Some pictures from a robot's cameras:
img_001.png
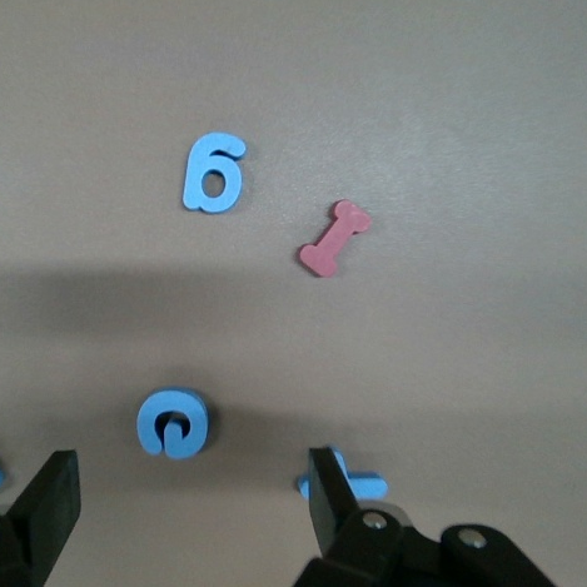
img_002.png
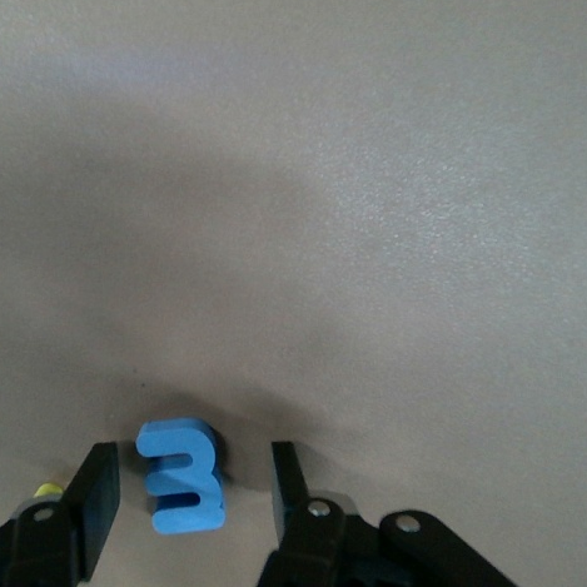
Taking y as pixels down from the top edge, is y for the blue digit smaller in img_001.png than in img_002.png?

yes

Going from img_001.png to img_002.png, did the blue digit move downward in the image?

yes

